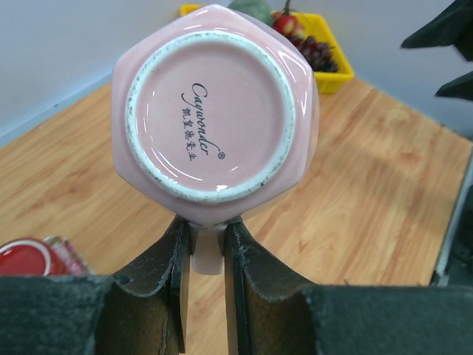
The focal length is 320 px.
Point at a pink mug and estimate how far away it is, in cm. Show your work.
Pixel: (215, 92)
Edges: (138, 190), (303, 58)
Size in the image = sqrt((303 - 138)**2 + (190 - 58)**2) = 211 px
True size ~ 5.8 cm
Distance from the camera = focal length * true size / size in the image = 320 * 5.8 / 211 = 8.8 cm
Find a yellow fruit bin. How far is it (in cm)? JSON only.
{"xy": [330, 80], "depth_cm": 70.8}
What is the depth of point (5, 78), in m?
0.516
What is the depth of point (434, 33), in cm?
41.4
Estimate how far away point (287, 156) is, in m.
0.088
